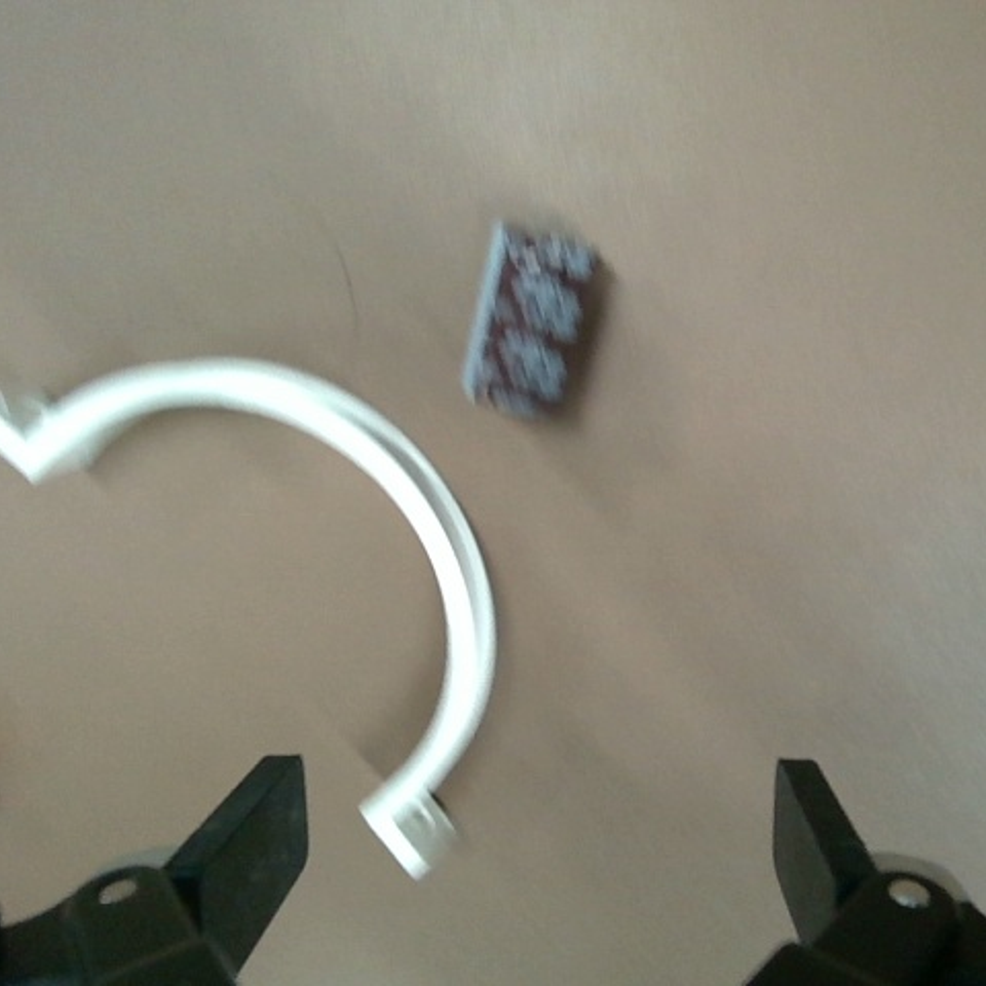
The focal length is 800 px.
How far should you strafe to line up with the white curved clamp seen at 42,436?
155 millimetres to the left.

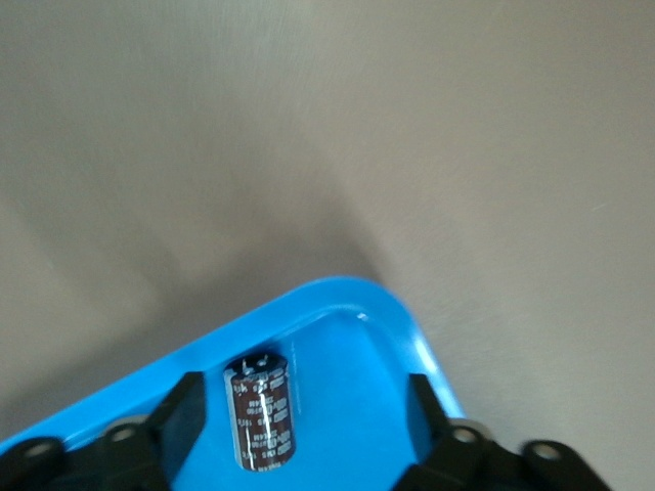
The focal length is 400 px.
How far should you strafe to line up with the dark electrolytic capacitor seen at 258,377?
22 millimetres to the left.

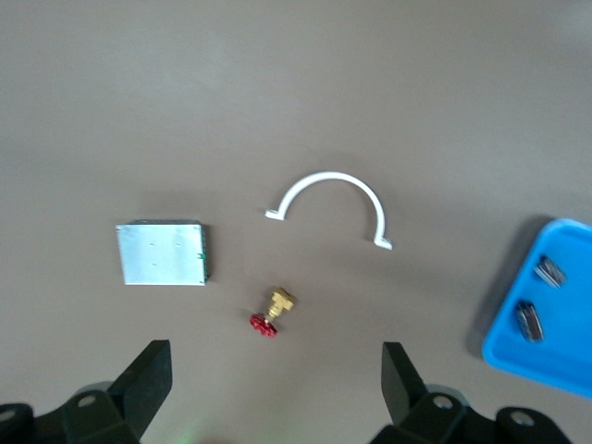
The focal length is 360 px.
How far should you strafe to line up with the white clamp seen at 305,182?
20 millimetres to the right.

